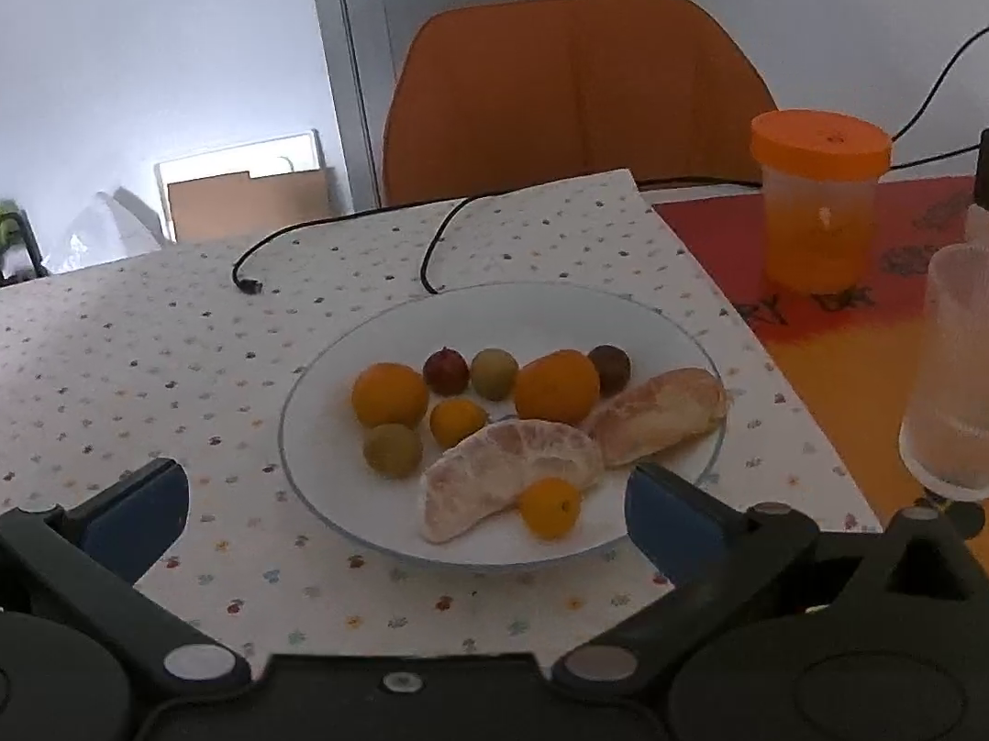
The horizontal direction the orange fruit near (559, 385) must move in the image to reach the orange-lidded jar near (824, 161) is right.
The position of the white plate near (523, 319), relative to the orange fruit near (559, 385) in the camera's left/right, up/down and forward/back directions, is 0 centimeters to the left, 3 centimeters up and 7 centimeters forward.
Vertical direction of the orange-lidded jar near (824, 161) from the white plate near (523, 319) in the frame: up
